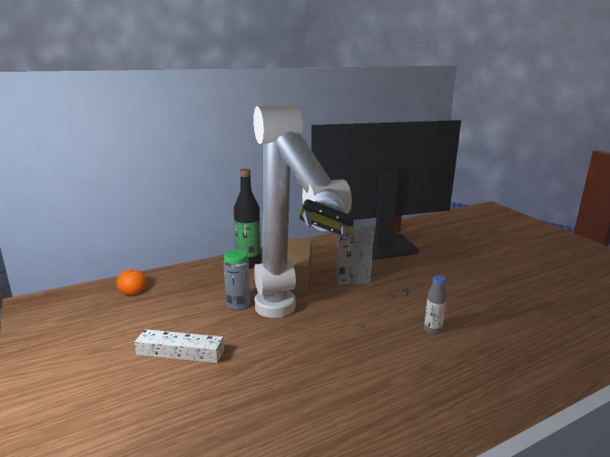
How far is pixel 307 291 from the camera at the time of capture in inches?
53.21

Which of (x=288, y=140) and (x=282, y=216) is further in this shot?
(x=282, y=216)

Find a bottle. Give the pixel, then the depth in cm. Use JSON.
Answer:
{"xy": [436, 306], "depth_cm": 114.9}

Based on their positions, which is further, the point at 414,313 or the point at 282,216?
the point at 414,313

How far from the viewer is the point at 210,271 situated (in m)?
1.480

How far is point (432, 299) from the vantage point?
3.767 feet

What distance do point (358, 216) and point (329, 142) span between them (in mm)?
268

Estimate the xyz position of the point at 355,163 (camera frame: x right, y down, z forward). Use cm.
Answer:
(15.7, -20.1, 150.6)

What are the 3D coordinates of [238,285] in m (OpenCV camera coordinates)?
(-0.168, 0.143, 1.244)

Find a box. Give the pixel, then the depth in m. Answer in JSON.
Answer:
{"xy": [355, 257], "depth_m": 1.376}

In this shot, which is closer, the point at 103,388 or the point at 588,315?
the point at 103,388

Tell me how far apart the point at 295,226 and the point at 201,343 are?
3.396 ft

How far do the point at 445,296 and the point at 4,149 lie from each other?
52.56 inches

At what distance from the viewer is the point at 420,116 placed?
2178 mm

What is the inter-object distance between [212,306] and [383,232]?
2.019 feet

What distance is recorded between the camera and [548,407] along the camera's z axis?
3.098 ft

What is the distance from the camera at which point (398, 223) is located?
1.753 meters

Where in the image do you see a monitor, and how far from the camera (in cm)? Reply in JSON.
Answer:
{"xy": [390, 171], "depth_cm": 152.1}

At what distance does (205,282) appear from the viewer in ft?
4.651

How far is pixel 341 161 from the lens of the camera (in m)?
1.492
